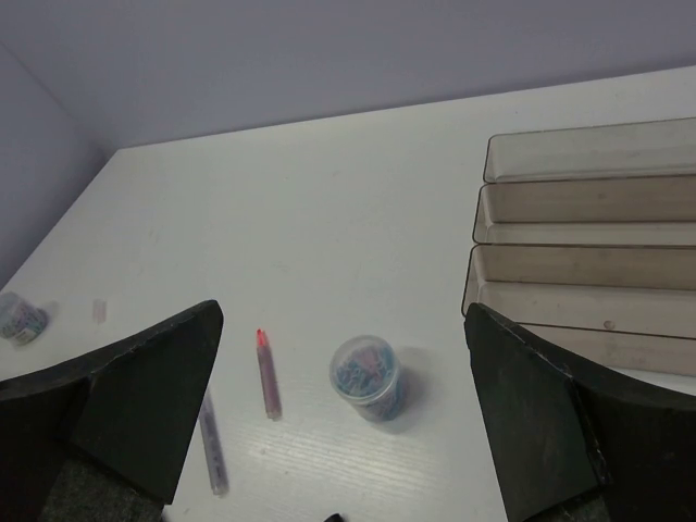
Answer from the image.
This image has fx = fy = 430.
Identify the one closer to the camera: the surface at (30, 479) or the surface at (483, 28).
surface at (30, 479)
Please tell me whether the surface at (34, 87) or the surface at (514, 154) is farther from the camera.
surface at (34, 87)
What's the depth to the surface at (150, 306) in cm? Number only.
56.4
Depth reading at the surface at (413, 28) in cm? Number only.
57.3
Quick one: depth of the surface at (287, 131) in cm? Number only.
72.2
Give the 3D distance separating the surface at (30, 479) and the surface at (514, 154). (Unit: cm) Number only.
49.4
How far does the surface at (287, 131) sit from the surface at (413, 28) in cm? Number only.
26.2
